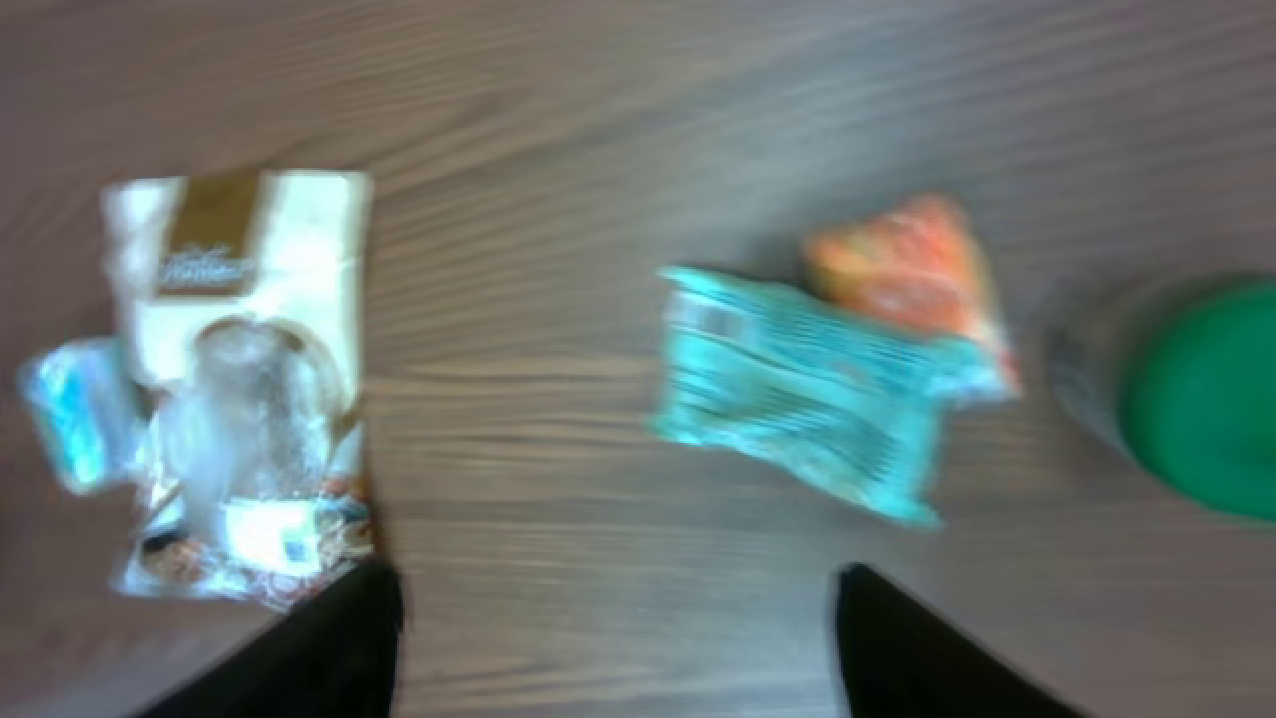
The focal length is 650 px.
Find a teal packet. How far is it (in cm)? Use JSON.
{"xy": [804, 387], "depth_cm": 25.0}
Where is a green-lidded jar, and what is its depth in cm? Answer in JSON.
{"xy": [1159, 358], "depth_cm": 17.6}
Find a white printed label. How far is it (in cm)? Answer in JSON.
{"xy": [272, 537], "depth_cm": 32.7}
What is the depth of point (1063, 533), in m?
0.266
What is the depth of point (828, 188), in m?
0.266
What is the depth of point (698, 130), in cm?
27.5
